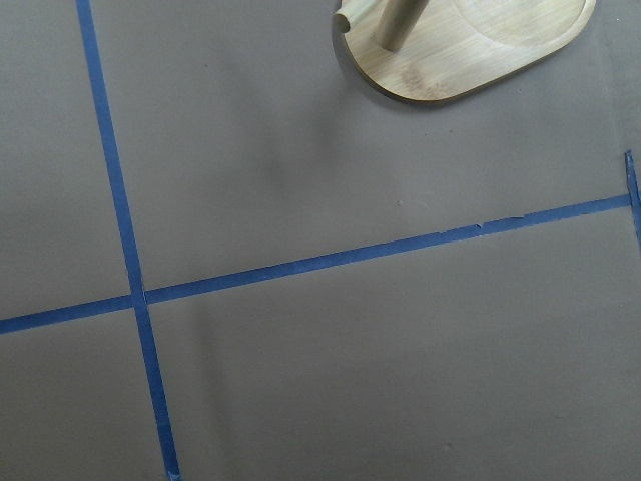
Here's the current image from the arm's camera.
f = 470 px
point x=311, y=124 observed depth (centimetres): 36.1
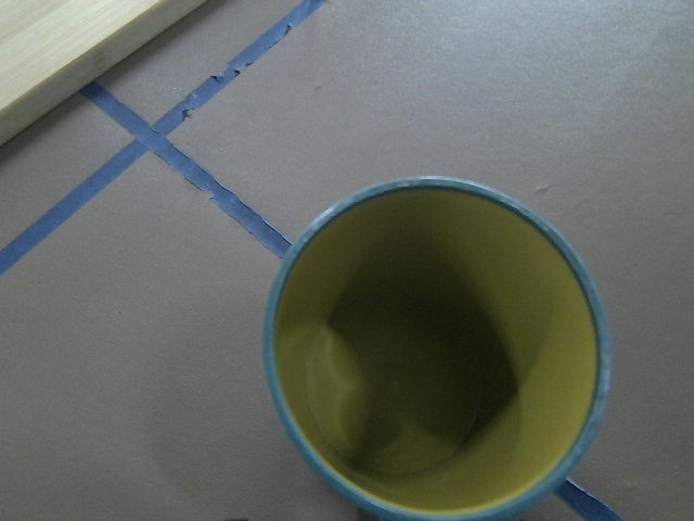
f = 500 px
point x=656, y=472 observed depth (centimetres): 20.0
